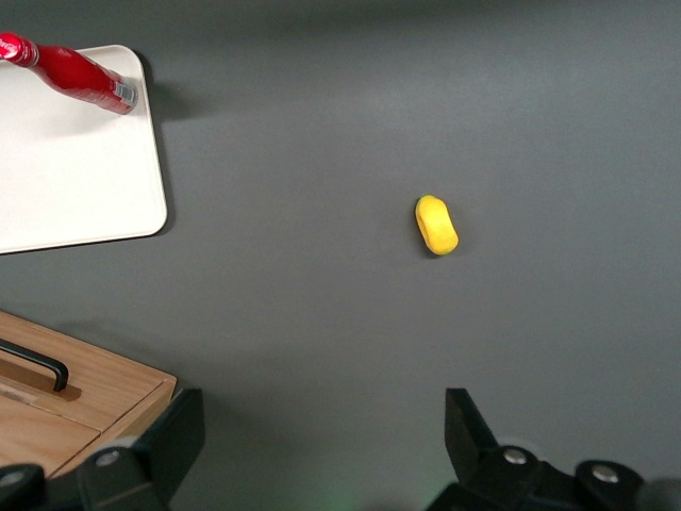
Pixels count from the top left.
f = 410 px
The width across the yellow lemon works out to 4.5 cm.
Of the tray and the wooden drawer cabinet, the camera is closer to the wooden drawer cabinet.
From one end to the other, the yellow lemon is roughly 8.8 cm.
